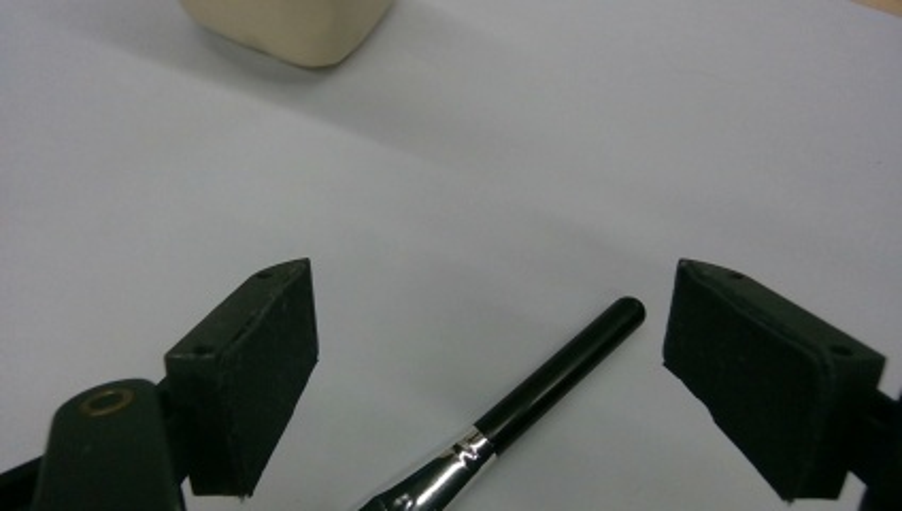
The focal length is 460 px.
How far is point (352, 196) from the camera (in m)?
0.175
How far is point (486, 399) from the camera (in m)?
0.149
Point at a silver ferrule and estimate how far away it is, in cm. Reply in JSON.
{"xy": [475, 452], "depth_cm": 13.4}
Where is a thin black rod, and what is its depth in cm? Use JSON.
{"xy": [522, 409], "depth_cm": 14.1}
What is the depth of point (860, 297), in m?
0.185
